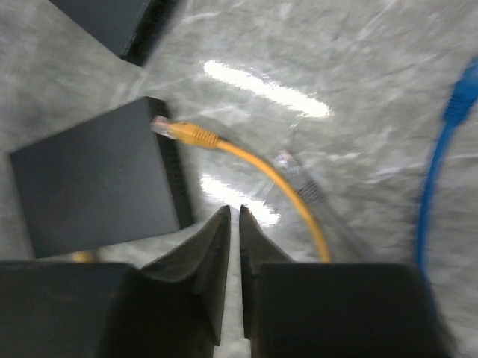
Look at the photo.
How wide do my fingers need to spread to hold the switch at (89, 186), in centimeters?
9.7
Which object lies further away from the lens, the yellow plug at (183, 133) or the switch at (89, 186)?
switch
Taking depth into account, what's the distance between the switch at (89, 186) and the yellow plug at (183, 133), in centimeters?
9.5
